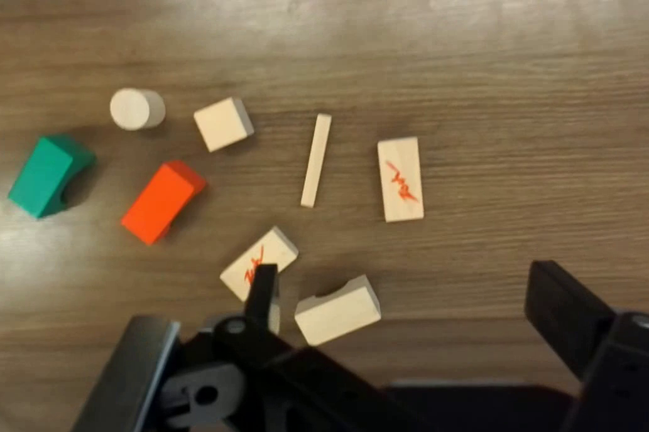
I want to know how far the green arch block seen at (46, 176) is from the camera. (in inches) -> 13 in
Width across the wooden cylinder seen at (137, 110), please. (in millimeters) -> 36 mm
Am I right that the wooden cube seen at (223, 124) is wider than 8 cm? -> no
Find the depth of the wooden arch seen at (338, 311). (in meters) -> 0.35 m
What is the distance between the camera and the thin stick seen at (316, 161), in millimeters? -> 340 mm
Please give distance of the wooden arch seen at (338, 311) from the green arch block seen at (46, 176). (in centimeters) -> 23 cm
